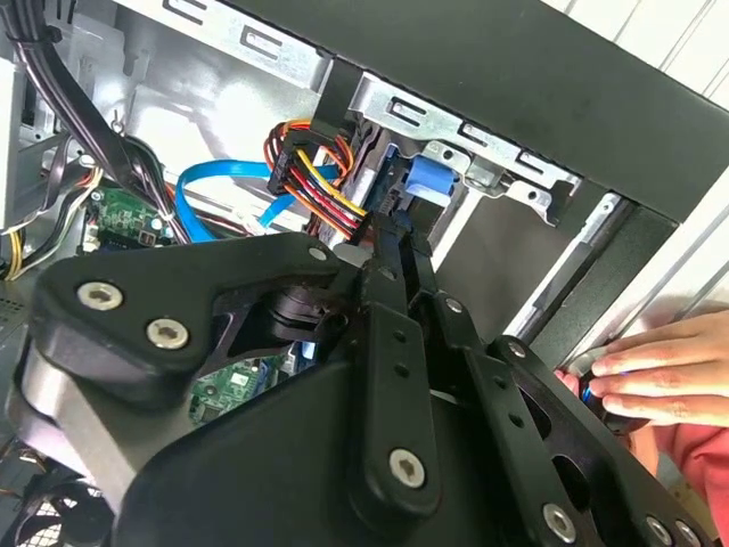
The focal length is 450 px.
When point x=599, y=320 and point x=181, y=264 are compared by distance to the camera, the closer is point x=181, y=264.
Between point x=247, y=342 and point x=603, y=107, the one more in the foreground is point x=247, y=342.
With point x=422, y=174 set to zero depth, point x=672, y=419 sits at nineteen centimetres.
